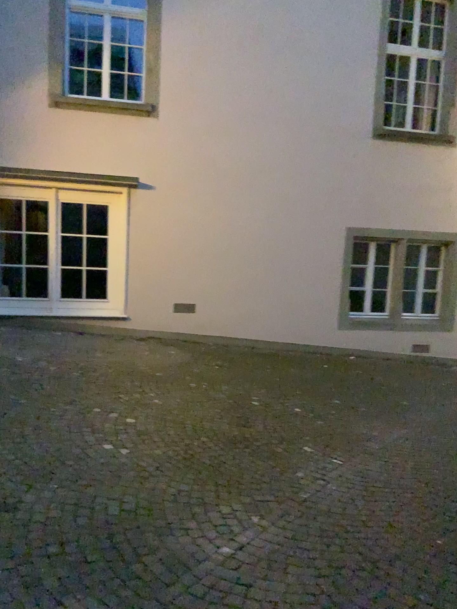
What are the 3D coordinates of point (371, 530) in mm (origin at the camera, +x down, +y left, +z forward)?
(1300, -803, 2824)

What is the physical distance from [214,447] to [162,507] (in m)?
0.98

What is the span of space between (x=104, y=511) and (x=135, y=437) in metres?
1.01

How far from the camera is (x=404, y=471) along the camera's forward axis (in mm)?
3721

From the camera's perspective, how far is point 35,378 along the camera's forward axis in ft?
15.4

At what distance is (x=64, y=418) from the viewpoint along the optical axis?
3896 mm

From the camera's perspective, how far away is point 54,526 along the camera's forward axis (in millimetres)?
2568

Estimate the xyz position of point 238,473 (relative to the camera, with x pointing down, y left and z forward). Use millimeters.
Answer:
(1199, -71, 3453)

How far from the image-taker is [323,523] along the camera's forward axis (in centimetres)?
289

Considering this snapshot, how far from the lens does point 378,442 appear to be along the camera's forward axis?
432 cm

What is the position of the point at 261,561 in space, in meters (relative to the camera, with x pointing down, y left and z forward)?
(1.30, -0.17, 2.49)

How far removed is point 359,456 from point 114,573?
7.49 feet

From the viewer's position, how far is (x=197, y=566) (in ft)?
7.90

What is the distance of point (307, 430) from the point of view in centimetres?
447

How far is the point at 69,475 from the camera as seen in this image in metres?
3.07
